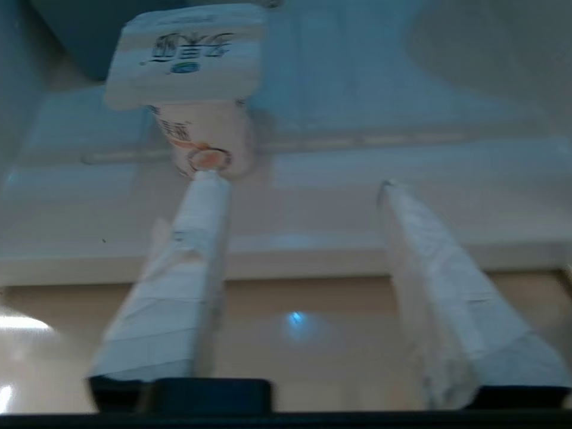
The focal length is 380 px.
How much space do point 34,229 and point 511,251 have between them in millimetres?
243

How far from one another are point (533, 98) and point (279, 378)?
20.5 centimetres

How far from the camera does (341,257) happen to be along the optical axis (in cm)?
19.7

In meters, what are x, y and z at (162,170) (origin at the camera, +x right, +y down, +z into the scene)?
(-0.069, -0.024, 0.215)

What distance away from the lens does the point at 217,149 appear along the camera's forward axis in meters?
0.181

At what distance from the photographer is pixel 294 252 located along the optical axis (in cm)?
19.3

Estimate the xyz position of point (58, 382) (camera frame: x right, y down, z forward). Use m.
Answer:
(-0.127, 0.094, 0.211)

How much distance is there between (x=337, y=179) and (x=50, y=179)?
16.2cm

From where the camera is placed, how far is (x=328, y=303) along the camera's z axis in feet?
0.735

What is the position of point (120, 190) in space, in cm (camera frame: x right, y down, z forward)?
(-9.1, -1.3, 21.0)

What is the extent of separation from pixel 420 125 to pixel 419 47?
6.6 centimetres

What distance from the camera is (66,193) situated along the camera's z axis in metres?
0.211

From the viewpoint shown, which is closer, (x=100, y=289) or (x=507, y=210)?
(x=507, y=210)

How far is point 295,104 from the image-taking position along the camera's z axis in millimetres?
236

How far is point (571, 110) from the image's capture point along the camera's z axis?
192 millimetres

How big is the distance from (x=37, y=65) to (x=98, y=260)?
134mm

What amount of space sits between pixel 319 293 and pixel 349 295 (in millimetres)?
17

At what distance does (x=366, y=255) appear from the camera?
19.5cm

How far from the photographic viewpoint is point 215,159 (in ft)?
0.612
